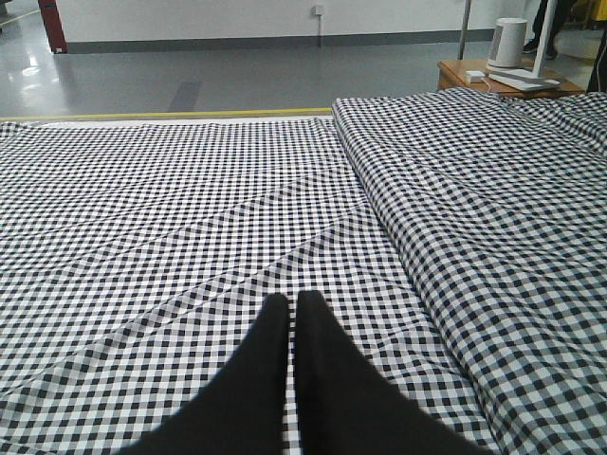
Find the distance between pixel [196, 427] and the camera. [inches] Tell me briefly. 2.5 in from the camera.
Is it the case that the point located at [142, 209] is closer to the camera than pixel [241, 124]? yes
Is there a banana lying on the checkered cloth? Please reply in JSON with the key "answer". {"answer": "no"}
Quick one: depth of pixel [17, 128] in inches? Tell me briefly. About 57.6 in.
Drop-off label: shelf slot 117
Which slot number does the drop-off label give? The label gives slot number 117.
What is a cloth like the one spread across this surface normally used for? A cloth like this is normally used to cover and protect a table or similar surface.
How far apart, point to point, are pixel [243, 355] and pixel [196, 427] in inches? Tell me briefly. I get 0.9 in.
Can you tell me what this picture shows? A black-and-white checkered cloth with some creases covers most of the view, with a grey floor, a white object on a brown surface and part of a dark figure or object near the top.
